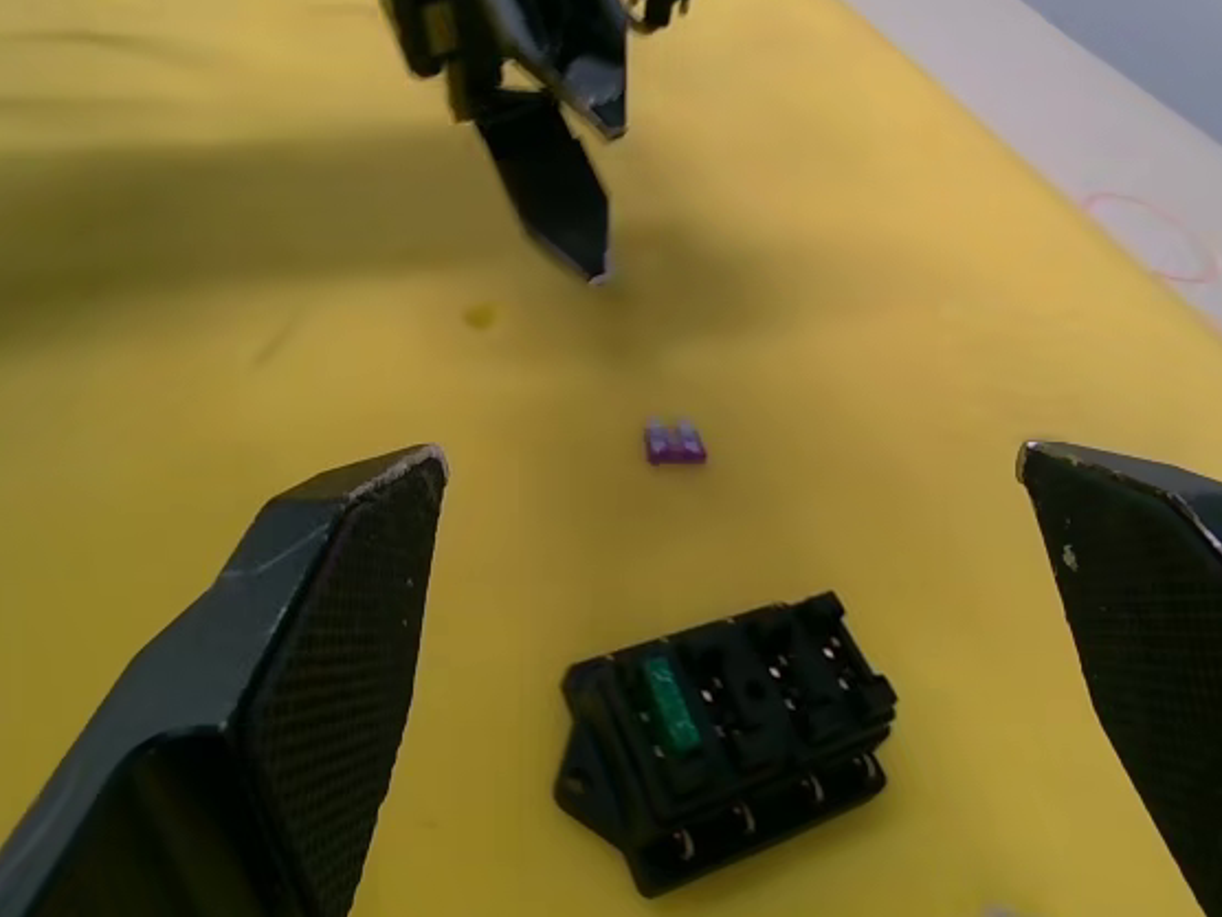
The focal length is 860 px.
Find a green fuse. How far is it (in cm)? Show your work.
Location: (682, 735)
Edges: (650, 658), (687, 750)
Size in the image = √((687 - 650)² + (750 - 658)²) = 99 px
True size ≈ 2.0 cm
Distance = focal length · true size / size in the image = 860 · 2.0 / 99 = 17.4 cm
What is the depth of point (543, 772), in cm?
19.0
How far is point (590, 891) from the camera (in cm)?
17.6
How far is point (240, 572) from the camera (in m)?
0.068
